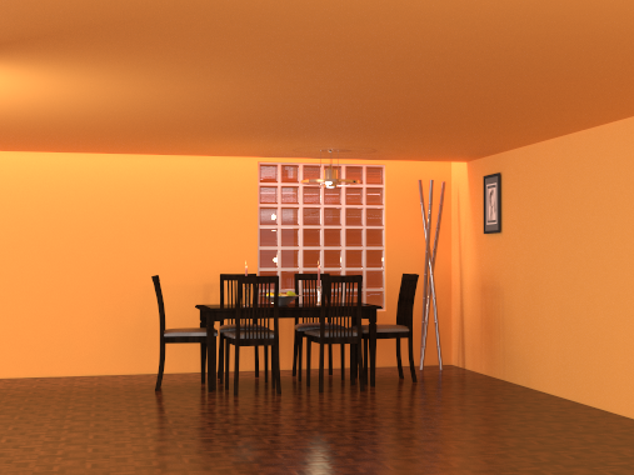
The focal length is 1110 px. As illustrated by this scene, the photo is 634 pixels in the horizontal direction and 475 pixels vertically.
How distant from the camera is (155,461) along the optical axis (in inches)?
200

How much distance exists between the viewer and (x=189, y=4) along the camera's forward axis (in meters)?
3.57

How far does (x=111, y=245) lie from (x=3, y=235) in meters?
0.81

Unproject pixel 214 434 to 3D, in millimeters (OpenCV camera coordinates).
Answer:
(-525, 1021, 5853)

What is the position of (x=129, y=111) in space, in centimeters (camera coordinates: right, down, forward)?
(-101, -69, 618)

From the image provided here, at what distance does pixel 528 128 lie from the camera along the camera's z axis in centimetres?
673

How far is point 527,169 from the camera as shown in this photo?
25.5ft

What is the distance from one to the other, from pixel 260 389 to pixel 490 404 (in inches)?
70.0

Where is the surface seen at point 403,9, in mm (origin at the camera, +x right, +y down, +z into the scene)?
(280, -740, 3580)

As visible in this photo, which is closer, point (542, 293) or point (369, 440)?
point (369, 440)

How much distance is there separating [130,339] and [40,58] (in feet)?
15.5

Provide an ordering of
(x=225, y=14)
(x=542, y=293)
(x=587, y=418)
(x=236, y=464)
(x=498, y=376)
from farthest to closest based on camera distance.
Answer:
1. (x=498, y=376)
2. (x=542, y=293)
3. (x=587, y=418)
4. (x=236, y=464)
5. (x=225, y=14)

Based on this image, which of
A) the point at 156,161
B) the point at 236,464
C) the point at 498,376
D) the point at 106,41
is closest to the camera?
the point at 106,41

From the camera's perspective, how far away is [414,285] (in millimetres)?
8218

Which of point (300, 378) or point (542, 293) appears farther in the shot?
point (300, 378)

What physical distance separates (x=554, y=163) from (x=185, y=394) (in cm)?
293

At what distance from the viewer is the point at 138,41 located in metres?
4.20

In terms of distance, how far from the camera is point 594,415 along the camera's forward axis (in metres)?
6.29

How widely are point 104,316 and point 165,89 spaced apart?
13.1 feet

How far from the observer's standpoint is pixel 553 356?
287 inches

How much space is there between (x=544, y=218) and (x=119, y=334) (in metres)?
3.59

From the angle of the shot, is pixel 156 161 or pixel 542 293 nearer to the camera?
pixel 542 293

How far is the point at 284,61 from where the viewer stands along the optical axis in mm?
4575
